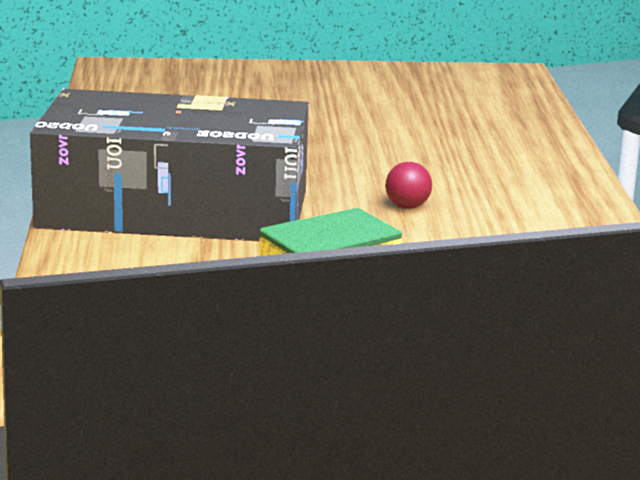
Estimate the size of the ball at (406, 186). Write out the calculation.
Physical size ≈ 3.9 cm
Edges: (392, 201), (425, 168)
Apparent size = sqrt((425 - 392)^2 + (201 - 168)^2) = 47 px
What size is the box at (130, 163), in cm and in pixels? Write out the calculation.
Physical size ≈ 22.5 cm
Edges: (31, 158), (306, 172)
Apparent size = sqrt((306 - 31)^2 + (172 - 158)^2) = 275 px
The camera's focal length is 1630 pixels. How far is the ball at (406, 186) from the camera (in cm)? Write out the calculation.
Distance = focal length * physical size / apparent size = 1630 * 3.9 / 47 = 135.3 cm
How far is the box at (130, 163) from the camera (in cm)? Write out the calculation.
Distance = focal length * physical size / apparent size = 1630 * 22.5 / 275 = 133.4 cm
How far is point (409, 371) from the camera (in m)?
0.752
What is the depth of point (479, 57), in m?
4.408
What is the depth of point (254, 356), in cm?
72.2
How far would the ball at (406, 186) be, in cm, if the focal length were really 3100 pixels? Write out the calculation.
Distance = focal length * physical size / apparent size = 3100 * 3.9 / 47 = 257.2 cm
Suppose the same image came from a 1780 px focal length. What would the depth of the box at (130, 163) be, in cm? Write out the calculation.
Distance = focal length * physical size / apparent size = 1780 * 22.5 / 275 = 145.6 cm
